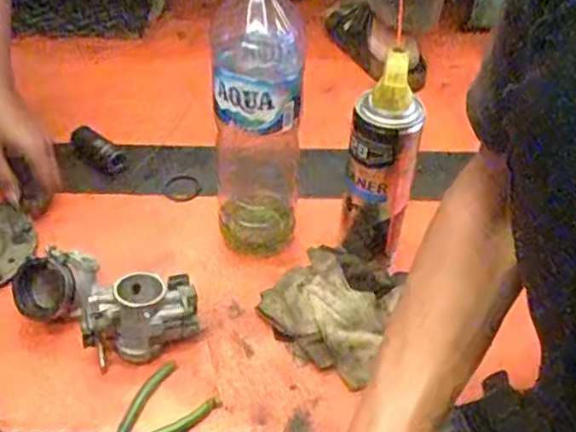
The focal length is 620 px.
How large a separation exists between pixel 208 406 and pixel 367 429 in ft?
0.70

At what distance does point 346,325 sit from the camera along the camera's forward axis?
58.8cm

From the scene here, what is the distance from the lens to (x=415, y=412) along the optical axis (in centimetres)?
37.5

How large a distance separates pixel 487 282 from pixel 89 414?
0.36 metres

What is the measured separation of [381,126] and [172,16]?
0.73 meters

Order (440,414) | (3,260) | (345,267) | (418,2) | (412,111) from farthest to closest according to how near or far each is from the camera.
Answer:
(418,2) → (3,260) → (345,267) → (412,111) → (440,414)

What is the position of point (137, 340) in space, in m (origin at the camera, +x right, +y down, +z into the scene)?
(-0.137, 0.113, 0.569)

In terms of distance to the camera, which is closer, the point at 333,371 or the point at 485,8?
the point at 333,371

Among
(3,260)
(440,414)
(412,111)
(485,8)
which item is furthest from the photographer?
(485,8)

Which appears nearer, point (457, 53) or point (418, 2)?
point (418, 2)

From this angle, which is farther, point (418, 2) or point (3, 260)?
point (418, 2)

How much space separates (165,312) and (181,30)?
29.62 inches

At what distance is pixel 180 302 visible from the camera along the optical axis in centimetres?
57.6

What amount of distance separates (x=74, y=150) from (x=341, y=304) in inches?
15.96

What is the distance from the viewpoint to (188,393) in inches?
22.41

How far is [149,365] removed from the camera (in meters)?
0.58

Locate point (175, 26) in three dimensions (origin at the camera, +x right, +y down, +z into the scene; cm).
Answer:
(-20.9, -35.0, 113.3)

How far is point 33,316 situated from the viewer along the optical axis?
592mm

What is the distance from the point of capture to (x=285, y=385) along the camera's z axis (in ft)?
1.90

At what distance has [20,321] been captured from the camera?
23.13 inches

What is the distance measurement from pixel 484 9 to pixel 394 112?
0.61 metres

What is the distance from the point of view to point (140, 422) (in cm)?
54.5

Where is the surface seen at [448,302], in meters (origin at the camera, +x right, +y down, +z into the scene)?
(0.102, 0.055, 0.402)
